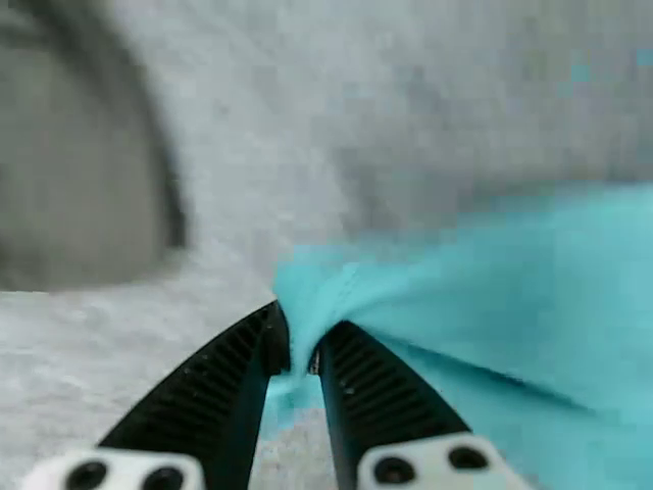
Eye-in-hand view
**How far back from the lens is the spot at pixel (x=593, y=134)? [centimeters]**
about 15.3 centimeters

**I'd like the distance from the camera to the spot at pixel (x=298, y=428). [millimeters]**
about 196 millimeters

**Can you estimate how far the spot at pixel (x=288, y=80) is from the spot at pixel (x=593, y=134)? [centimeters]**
about 10.1 centimeters

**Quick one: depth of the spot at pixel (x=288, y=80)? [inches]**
about 5.7 inches

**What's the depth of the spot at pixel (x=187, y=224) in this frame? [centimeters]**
about 16.0 centimeters

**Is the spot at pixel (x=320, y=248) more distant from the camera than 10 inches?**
no

